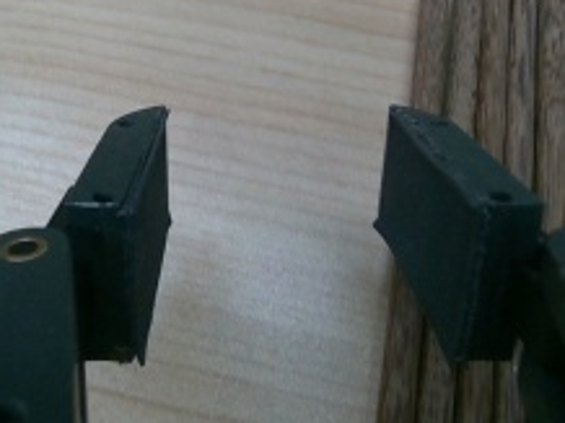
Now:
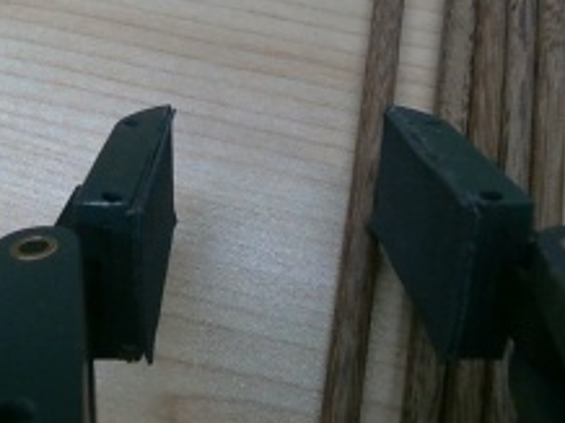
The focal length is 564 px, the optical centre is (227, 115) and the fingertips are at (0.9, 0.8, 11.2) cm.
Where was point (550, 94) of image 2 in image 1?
[551, 150]
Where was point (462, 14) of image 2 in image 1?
[465, 71]
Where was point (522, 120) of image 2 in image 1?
[523, 176]
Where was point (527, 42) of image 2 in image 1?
[526, 99]
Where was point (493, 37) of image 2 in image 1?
[494, 94]
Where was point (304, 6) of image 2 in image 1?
[314, 64]
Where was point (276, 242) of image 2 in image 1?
[289, 295]
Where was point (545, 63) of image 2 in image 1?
[545, 119]
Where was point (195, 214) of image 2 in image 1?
[210, 267]
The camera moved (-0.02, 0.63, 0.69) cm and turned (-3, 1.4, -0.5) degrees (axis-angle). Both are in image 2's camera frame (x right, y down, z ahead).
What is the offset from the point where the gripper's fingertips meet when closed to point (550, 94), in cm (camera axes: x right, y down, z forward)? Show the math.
Match in image 1: (551, 150)
Lens distortion: small
Corrected for the turn = (551, 150) rotated by (3, -1.4, 0.5) degrees = (532, 123)
Shift in y = 123 − 94 = 29 px
Pixels from centre = 123 − 115 = 8 px
Depth = (focal length × move down − pixels from centre × move ahead) / shift = (564 × 0.63 − 8 × 0.69) / 29 = (355.32 − 5.52) / 29 = 349.8 / 29 = 12.1 cm
Right of the camera = (x − centre x) × depth / focal length = (550 − 227) × 12.1 / 564 = 6.9 cm
Down from the camera = (y − centre y) × depth / focal length = (94 − 115) × 12.1 / 564 = -0.5 cm
From the fingertips = (right, down, depth) − fingertips = (6.9, -0.5, 12.1) − (0.9, 0.8, 11.2) = (6.0, -1.3, 0.9) cm
Would closing now pinch that exact spot? no
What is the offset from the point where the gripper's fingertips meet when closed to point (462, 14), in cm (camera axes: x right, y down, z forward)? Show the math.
Match in image 1: (465, 71)
Lens distortion: small
Corrected for the turn = (465, 71) rotated by (3, -1.4, 0.5) degrees = (451, 44)
Shift in y = 44 − 14 = 30 px
Pixels from centre = 44 − 115 = -71 px
Depth = (focal length × move down − pixels from centre × move ahead) / shift = (564 × 0.63 − (-71) × 0.69) / 30 = (355.32 − (-48.99)) / 30 = 404.31 / 30 = 13.5 cm
Right of the camera = (x − centre x) × depth / focal length = (462 − 227) × 13.5 / 564 = 5.6 cm
Down from the camera = (y − centre y) × depth / focal length = (14 − 115) × 13.5 / 564 = -2.4 cm
From the fingertips = (right, down, depth) − fingertips = (5.6, -2.4, 13.5) − (0.9, 0.8, 11.2) = (4.7, -3.2, 2.3) cm
Would closing now pinch that exact spot? no
